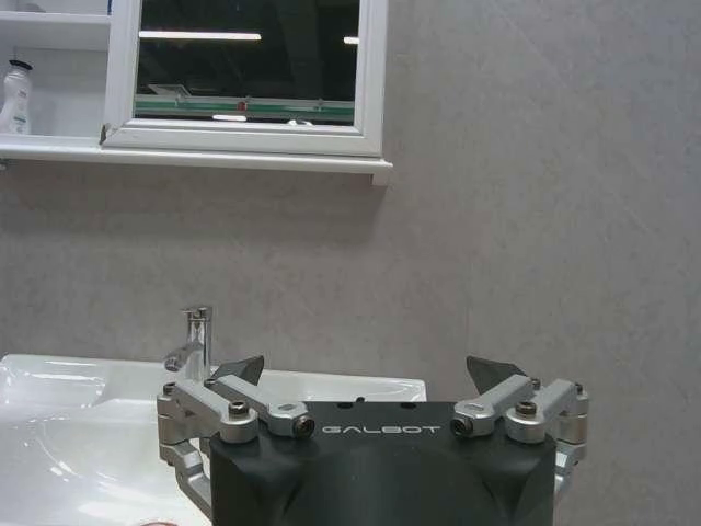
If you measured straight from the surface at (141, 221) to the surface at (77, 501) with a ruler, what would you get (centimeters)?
47.2 cm

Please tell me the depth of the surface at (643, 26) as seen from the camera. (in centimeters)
78.3 cm

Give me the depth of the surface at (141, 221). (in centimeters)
81.3 cm

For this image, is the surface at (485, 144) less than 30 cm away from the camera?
no

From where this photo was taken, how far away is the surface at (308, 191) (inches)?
31.6 in

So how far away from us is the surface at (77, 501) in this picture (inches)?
24.3 in

